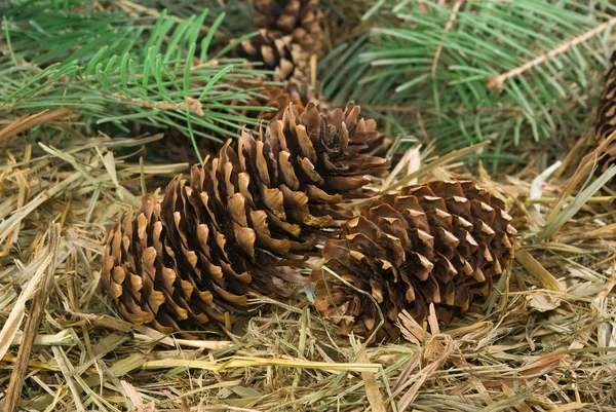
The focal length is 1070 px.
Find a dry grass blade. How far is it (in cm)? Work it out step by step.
Pixel: (261, 363)
Endpoints: (146, 363), (380, 367)
Apparent size = √((380 − 146)² + (367 − 363)²) = 234 px
Physical size ≈ 7.5 cm
Depth = focal length × physical size / apparent size = 1070 × 7.5 / 234 = 34.3 cm
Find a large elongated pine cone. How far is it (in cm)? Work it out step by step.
Pixel: (237, 220)
Endpoints: (118, 306), (375, 123)
Apparent size = √((375 − 118)² + (306 − 123)²) = 315 px
Physical size ≈ 10.6 cm
Depth = focal length × physical size / apparent size = 1070 × 10.6 / 315 = 36.0 cm
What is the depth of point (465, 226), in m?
0.360
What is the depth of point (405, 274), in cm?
35.6
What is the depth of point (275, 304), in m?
0.375
